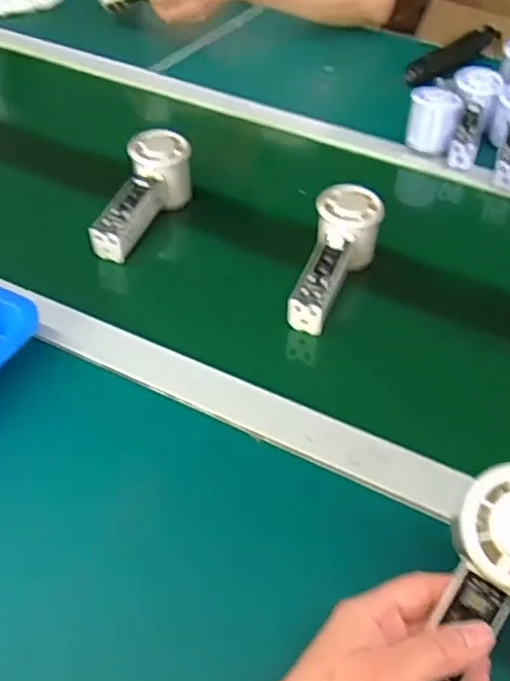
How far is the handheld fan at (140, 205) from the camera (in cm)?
63.4
